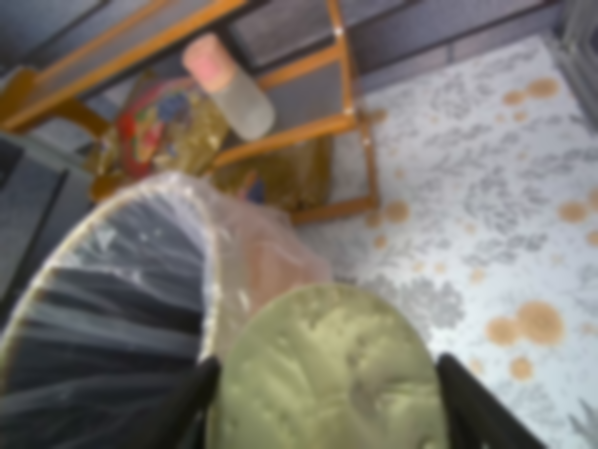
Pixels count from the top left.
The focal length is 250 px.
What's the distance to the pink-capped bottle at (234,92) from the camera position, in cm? 32.2 centimetres
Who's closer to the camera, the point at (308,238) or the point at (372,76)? The point at (308,238)
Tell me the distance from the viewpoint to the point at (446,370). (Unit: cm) 7.9 centimetres
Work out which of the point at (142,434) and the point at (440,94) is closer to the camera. The point at (142,434)
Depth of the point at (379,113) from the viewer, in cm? 49.1 centimetres
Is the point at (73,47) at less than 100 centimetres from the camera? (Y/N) Y
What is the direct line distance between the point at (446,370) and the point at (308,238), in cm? 37.6 centimetres
